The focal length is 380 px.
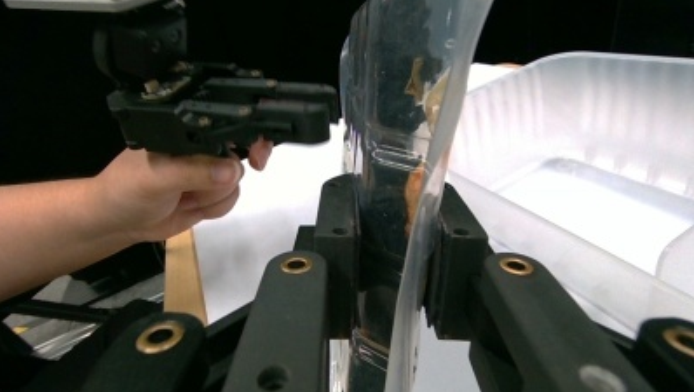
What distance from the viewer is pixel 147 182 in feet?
0.789

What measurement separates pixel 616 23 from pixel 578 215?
1.302 meters

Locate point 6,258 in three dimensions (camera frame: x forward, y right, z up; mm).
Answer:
(290, -259, -48)

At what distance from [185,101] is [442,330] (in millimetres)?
191

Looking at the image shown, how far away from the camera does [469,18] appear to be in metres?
0.068

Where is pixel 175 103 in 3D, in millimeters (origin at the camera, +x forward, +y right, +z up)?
(214, -97, 52)

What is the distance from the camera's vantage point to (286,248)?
0.344 metres

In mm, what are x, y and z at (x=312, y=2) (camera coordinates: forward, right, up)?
(1143, -103, 588)

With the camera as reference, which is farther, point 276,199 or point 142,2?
point 276,199

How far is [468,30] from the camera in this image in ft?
0.224

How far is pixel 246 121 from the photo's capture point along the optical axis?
7.96 inches

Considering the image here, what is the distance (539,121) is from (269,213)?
0.274 meters

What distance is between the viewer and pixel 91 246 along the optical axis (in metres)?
0.296

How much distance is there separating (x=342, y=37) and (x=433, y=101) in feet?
4.077

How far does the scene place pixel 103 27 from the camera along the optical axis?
0.202 metres

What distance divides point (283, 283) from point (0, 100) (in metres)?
1.014

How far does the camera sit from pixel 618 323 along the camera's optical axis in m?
0.195

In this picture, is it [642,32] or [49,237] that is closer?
[49,237]

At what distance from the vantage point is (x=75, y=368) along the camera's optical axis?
14.95 inches

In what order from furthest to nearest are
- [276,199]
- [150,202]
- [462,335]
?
[276,199], [150,202], [462,335]

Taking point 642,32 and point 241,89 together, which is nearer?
point 241,89

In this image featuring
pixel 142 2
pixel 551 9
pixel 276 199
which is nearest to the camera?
pixel 142 2

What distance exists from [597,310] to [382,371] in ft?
0.562
